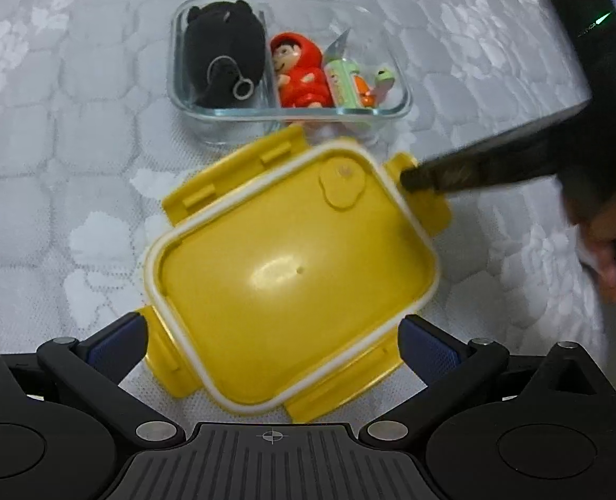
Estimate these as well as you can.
the spot at pixel (2, 57) range from camera ... 10.3 inches
distance from camera to the spot at pixel (169, 145) ... 11.1 inches
the spot at pixel (573, 247) depth (from camera) ... 14.4 inches
